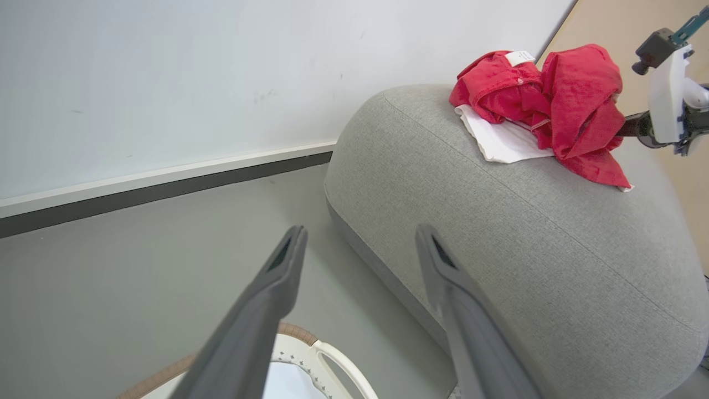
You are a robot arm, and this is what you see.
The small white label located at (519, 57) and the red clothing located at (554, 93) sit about 2.7 inches from each other.
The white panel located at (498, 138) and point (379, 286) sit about 13.9 inches from each other.
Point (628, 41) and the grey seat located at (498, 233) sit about 55.4 inches from each other.
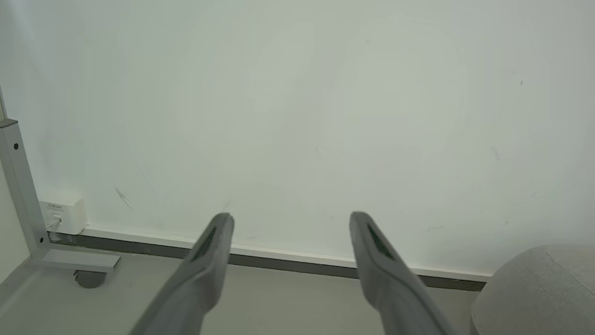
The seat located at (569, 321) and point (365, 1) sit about 26.0 inches from each other.
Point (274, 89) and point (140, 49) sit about 11.1 inches from each other.
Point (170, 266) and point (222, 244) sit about 30.4 inches from each other.
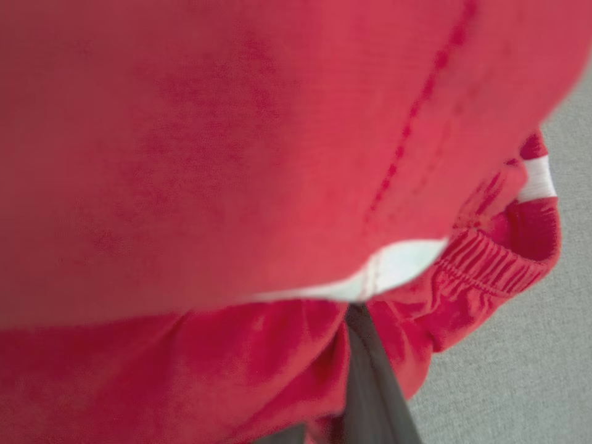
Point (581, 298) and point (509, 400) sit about 3.3 inches from each other.
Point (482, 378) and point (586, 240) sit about 4.8 inches from each other.
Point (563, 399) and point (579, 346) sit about 1.3 inches from each other.
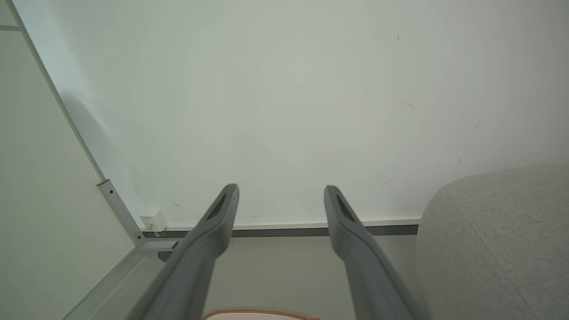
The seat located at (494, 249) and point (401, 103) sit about 16.1 inches from each other.
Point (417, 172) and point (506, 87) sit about 11.1 inches from each other.
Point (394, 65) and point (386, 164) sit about 10.5 inches from each other.
